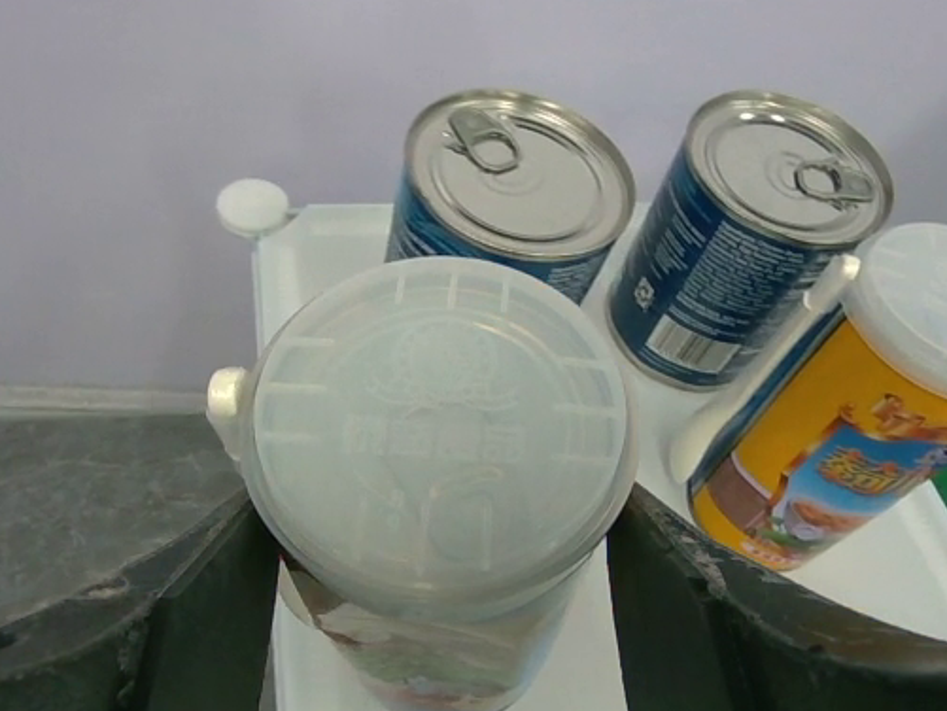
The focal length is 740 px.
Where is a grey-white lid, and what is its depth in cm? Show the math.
Pixel: (794, 173)
Opposite edges: (688, 130), (890, 204)
Size in the image = √((890 - 688)² + (204 - 130)²) = 215 px
True size ≈ 8.5 cm
Depth = focal length · true size / size in the image = 740 · 8.5 / 215 = 29.3 cm
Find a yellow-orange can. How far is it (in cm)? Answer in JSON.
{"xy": [932, 348], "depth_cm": 20.3}
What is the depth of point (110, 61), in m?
0.397
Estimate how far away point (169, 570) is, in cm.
9.8
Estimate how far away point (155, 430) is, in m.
0.636
